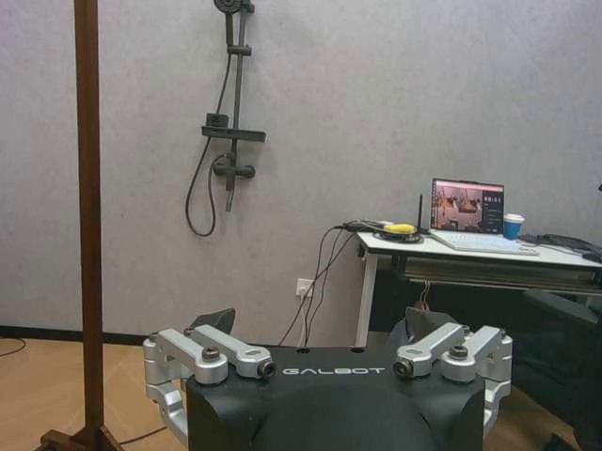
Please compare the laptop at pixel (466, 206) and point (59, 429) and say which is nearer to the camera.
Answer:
point (59, 429)
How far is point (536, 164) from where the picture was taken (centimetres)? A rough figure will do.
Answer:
182
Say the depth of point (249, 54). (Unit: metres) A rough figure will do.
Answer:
1.62
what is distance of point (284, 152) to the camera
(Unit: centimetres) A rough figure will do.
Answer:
177
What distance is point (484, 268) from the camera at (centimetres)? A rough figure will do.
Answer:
146
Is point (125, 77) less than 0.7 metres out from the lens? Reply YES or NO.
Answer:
NO
